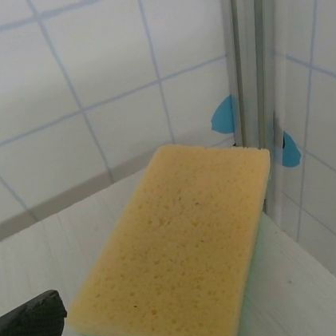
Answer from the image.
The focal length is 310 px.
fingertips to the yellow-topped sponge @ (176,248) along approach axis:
4.5 centimeters
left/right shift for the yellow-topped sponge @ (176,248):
Left 1.6 centimeters
